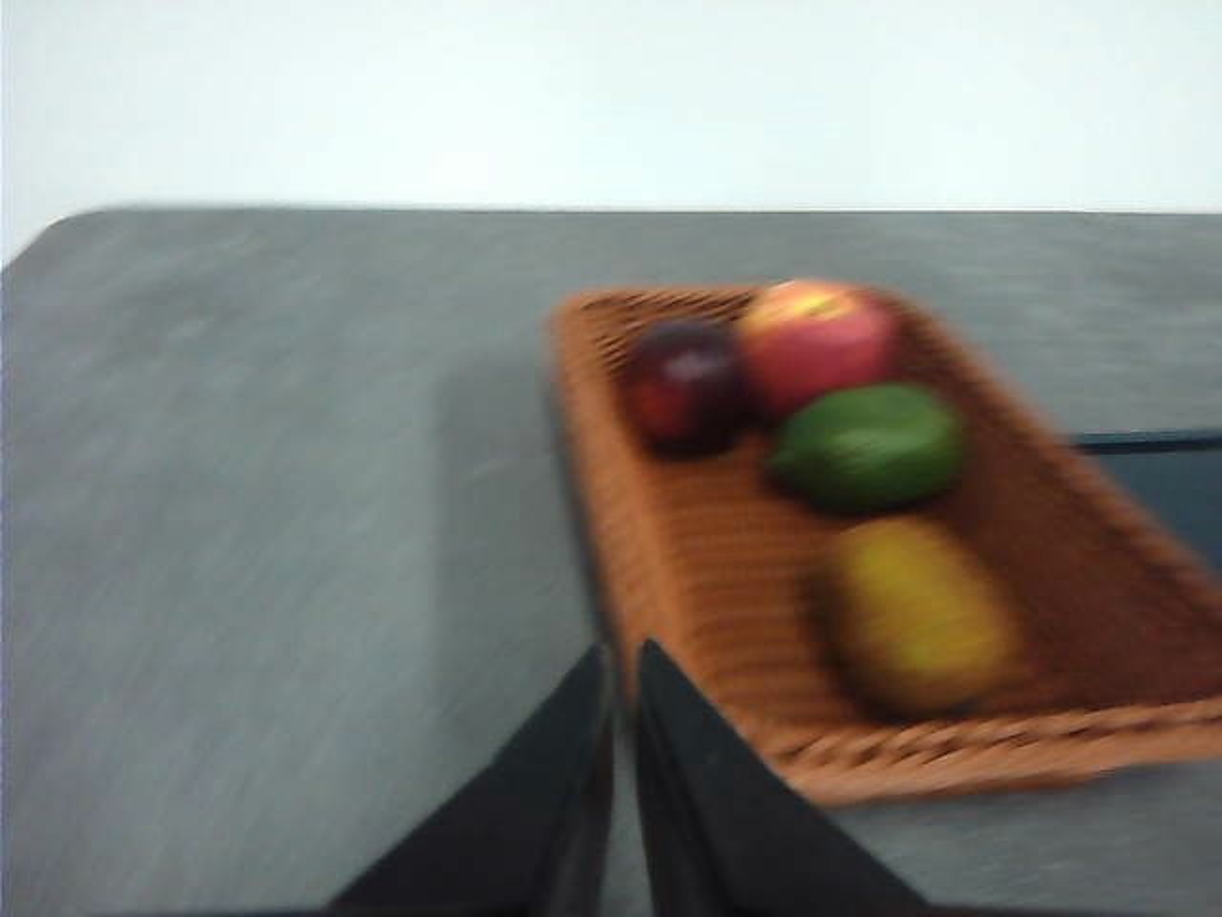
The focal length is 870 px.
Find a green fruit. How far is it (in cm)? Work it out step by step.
Pixel: (867, 447)
Edges: (771, 461), (964, 435)
Apparent size = sqrt((964 - 771)^2 + (461 - 435)^2) = 195 px
True size: about 8.2 cm
Depth = focal length * true size / apparent size = 870 * 8.2 / 195 = 36.6 cm
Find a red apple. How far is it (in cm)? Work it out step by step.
Pixel: (812, 335)
Edges: (745, 364), (889, 309)
Apparent size = sqrt((889 - 745)^2 + (364 - 309)^2) = 154 px
True size: about 7.4 cm
Depth = focal length * true size / apparent size = 870 * 7.4 / 154 = 41.8 cm
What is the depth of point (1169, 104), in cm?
75.6
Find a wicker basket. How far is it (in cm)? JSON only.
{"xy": [701, 553], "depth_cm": 36.2}
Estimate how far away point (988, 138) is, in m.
0.75
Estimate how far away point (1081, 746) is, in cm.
22.9
